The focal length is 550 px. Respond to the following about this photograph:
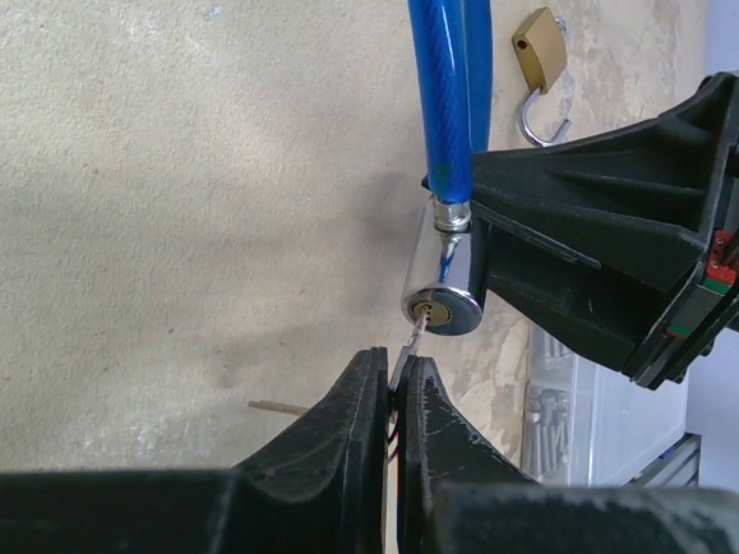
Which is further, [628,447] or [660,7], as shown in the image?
[660,7]

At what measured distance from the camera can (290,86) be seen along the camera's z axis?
19.1 centimetres

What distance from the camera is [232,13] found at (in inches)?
6.89

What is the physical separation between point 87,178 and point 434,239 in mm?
94

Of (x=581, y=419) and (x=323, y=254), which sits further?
(x=581, y=419)

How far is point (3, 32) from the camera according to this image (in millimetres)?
135

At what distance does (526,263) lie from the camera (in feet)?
0.60

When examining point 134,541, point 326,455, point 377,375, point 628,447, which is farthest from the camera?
point 628,447

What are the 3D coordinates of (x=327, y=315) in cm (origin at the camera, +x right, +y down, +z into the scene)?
(-1.5, 1.5, 20.9)

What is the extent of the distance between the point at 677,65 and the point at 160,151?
52.7 centimetres

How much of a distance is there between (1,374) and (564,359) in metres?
0.26

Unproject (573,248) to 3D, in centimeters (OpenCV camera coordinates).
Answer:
(6.1, -0.9, 15.9)

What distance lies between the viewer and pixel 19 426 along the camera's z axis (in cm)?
14.2

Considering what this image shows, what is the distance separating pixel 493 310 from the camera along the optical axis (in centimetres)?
29.2

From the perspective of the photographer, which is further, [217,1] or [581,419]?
[581,419]

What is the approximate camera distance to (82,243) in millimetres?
149

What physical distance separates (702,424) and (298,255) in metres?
0.63

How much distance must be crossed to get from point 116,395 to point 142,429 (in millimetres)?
13

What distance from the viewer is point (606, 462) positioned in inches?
12.21

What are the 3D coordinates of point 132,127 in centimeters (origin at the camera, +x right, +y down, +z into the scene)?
(-6.4, -4.1, 15.6)

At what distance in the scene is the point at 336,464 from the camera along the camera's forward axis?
0.248 ft

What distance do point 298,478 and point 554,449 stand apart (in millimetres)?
272

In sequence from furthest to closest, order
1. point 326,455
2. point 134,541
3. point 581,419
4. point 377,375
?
1. point 581,419
2. point 377,375
3. point 326,455
4. point 134,541
